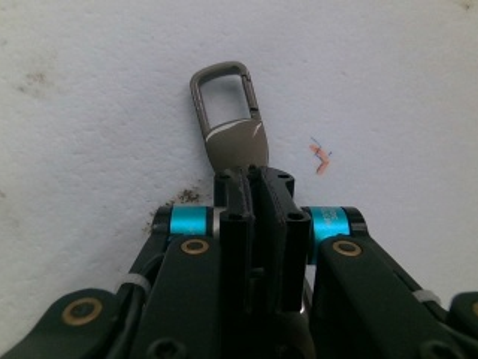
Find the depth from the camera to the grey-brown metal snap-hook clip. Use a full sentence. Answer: The depth at the grey-brown metal snap-hook clip is 4 inches.
